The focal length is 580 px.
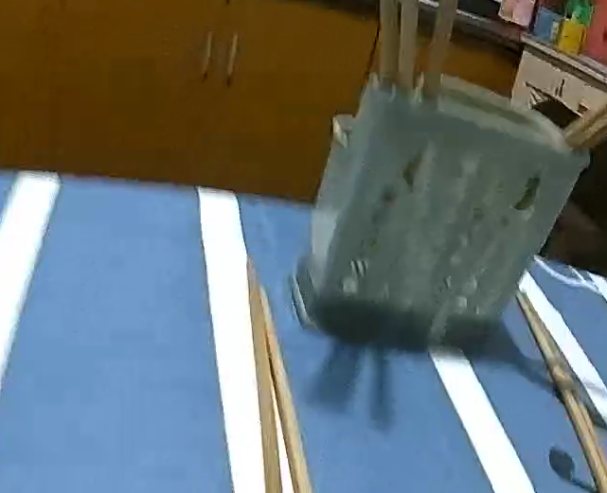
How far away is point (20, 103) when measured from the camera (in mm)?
1293

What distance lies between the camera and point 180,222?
15.32 inches

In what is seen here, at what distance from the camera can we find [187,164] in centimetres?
149.3

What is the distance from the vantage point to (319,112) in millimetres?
1489

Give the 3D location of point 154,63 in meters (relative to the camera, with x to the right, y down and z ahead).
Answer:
(-0.332, -0.452, 1.333)

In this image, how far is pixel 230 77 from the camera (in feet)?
4.571

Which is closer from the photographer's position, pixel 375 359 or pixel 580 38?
pixel 375 359

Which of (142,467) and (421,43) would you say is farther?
(421,43)

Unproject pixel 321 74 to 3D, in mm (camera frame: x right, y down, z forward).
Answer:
(62, -436, 1438)

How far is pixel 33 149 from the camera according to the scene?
1.368m

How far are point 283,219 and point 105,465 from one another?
257mm

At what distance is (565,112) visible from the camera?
1384 mm

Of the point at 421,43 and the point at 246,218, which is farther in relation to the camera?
the point at 421,43

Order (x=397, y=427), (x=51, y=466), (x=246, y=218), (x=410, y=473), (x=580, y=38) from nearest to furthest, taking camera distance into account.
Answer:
(x=51, y=466), (x=410, y=473), (x=397, y=427), (x=246, y=218), (x=580, y=38)

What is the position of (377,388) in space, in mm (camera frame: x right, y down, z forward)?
(40, 72, 298)

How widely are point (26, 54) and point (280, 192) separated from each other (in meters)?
0.755

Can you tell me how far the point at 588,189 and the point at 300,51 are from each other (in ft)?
3.086

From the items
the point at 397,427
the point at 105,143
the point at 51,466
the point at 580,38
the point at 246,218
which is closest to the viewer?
the point at 51,466

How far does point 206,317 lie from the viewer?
1.010 feet

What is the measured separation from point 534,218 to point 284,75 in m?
1.192

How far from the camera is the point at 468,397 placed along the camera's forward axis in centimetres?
31.4

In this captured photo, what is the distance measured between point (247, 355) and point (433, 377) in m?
0.109
